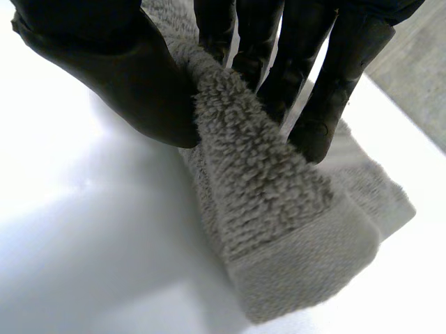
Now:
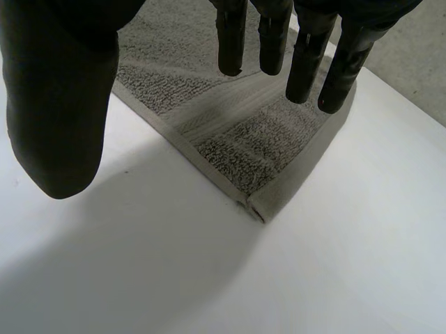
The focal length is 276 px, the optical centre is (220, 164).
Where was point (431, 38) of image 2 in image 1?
out of view
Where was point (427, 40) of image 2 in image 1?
out of view
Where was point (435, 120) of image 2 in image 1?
out of view
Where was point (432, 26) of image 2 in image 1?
out of view
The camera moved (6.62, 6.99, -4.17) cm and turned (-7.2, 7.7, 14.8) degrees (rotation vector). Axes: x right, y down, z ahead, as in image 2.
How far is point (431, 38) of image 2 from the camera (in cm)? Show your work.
Same point in image 1: out of view, so can't triangulate
Estimated depth ≈ 50.8 cm
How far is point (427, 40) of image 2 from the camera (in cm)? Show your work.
Same point in image 1: out of view, so can't triangulate
Estimated depth ≈ 51.1 cm
